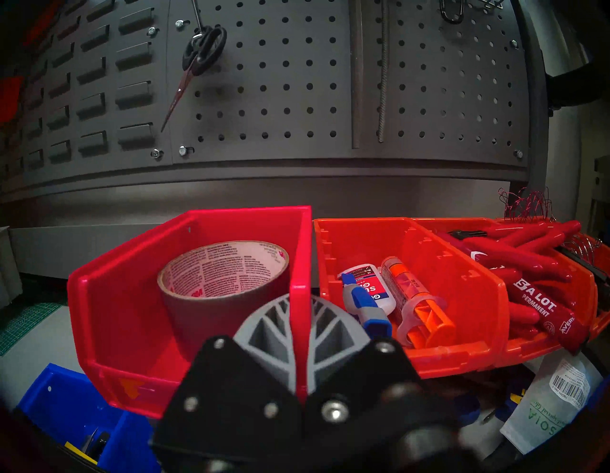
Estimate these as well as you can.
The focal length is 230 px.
Camera-to-spot at pixel <477, 278> range?
Answer: 12.8cm.
Range to the spot at pixel <329, 430>?
Answer: 4.2cm.
What is the depth value of the spot at pixel <482, 422>?
Answer: 16.1cm.
